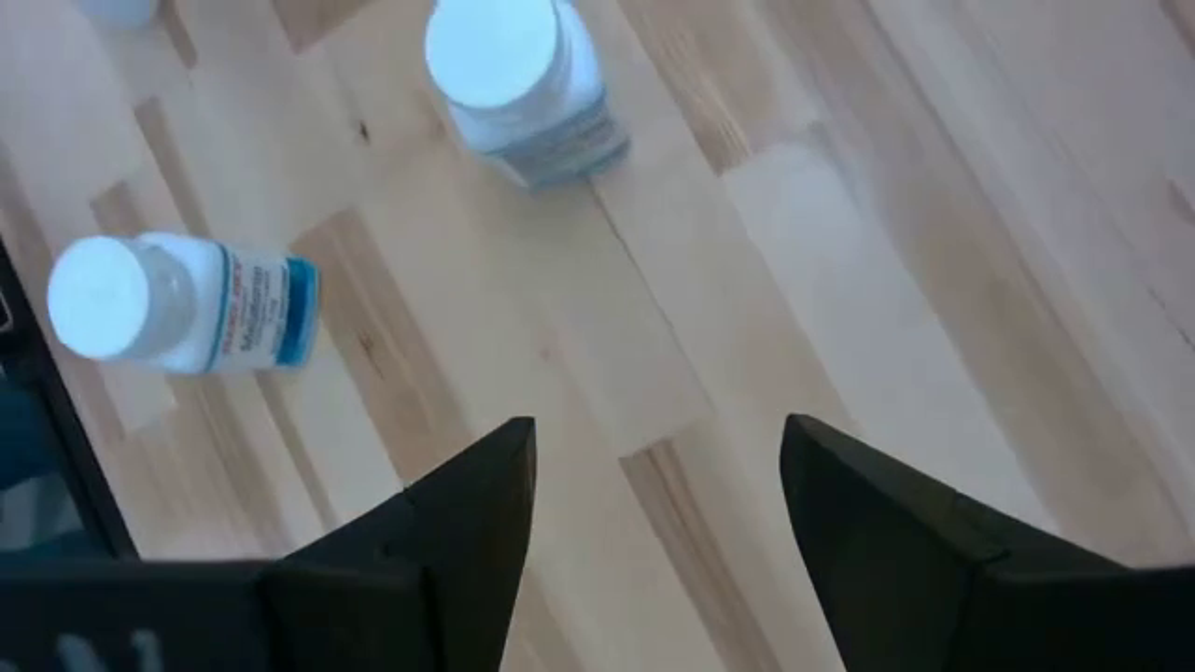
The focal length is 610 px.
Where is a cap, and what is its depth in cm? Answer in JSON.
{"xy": [492, 43], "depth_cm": 16.6}
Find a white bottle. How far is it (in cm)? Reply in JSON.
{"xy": [183, 305], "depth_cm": 20.1}
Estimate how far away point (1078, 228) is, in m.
0.212
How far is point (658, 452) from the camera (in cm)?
24.1
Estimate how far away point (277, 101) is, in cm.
27.4
